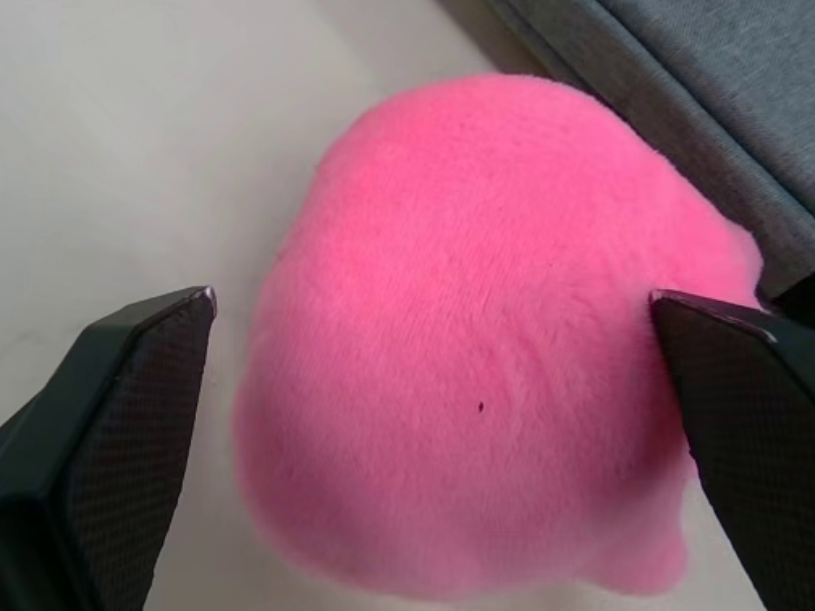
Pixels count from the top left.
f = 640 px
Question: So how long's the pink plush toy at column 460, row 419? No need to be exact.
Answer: around 3 inches

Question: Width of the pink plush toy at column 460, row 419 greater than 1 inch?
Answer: yes

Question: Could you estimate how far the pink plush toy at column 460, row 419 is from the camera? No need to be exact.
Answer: around 3 inches

